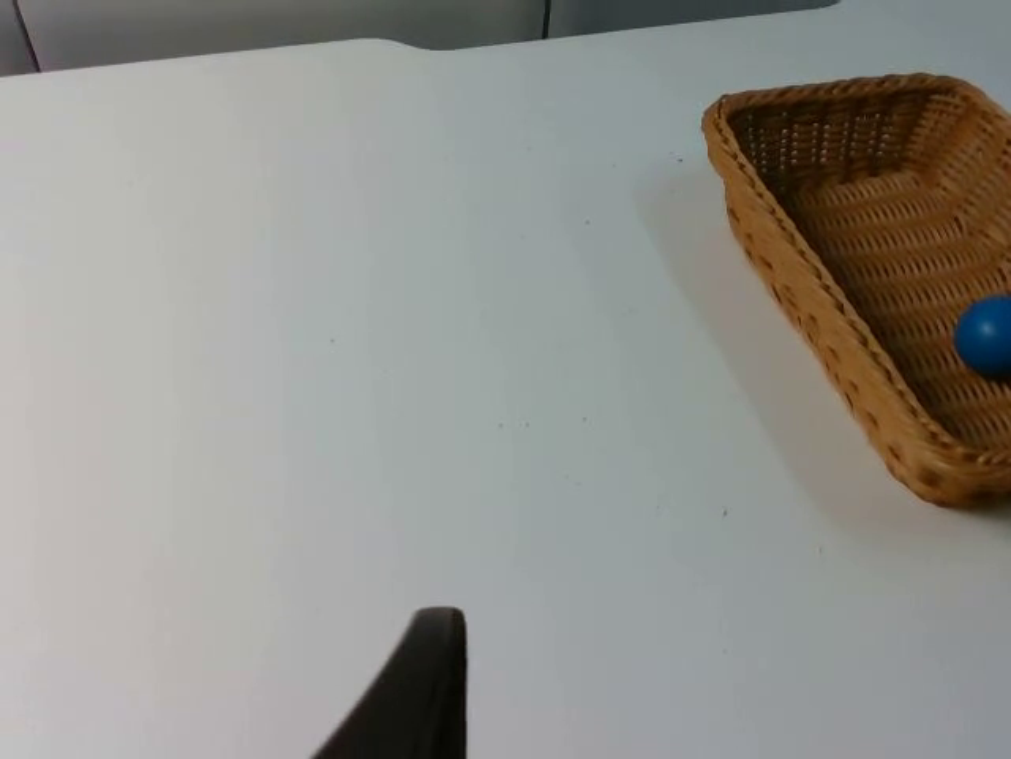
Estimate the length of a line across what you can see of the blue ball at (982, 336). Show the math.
Real size: about 4.1 cm
Edges: (982, 299), (982, 375)
Apparent size = 375 - 299 = 76 px
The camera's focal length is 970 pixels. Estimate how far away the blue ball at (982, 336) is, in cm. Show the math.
Distance = focal length * real size / apparent size = 970 * 4.1 / 76 = 52.3 cm
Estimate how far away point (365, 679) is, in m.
0.415
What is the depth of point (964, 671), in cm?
43.1
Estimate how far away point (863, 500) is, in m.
0.489
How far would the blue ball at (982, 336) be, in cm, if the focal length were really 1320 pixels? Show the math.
Distance = focal length * real size / apparent size = 1320 * 4.1 / 76 = 71.2 cm
